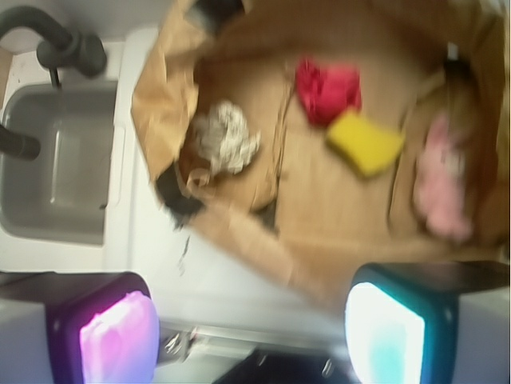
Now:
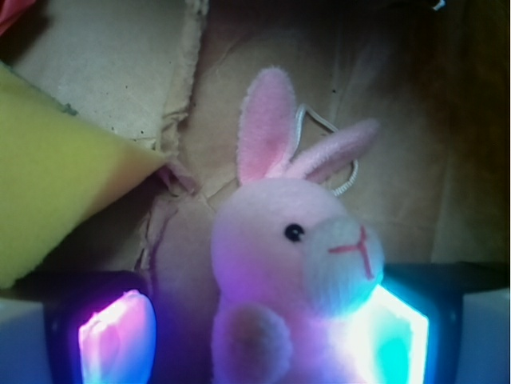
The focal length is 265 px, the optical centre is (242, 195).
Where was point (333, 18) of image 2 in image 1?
[446, 92]
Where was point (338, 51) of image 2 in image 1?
[448, 104]
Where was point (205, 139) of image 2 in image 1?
[409, 136]
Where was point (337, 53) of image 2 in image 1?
[448, 104]
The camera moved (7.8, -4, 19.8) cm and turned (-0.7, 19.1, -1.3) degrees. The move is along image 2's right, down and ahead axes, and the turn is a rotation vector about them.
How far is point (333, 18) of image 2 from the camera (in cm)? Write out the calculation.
In image 1: (446, 92)
Lens distortion: too large to triangulate
Depth by eye ~ 7.8 cm
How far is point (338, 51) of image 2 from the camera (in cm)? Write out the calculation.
In image 1: (448, 104)
Lens distortion: too large to triangulate
Depth by eye ~ 7.9 cm
